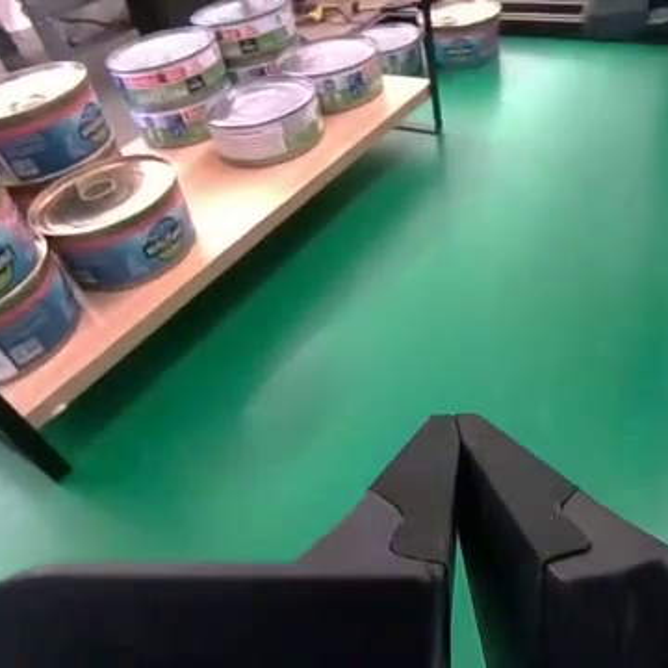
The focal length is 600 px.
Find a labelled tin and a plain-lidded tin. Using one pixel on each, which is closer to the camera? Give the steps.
Labelled tin: at (266, 117), depth ≈ 41.3 cm
Plain-lidded tin: at (32, 119), depth ≈ 35.3 cm
Comparison: 35.3 < 41.3
Answer: plain-lidded tin
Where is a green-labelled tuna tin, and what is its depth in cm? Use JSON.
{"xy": [336, 62], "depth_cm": 46.9}
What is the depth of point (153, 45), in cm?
46.5
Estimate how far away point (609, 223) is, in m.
0.395
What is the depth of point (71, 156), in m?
0.373
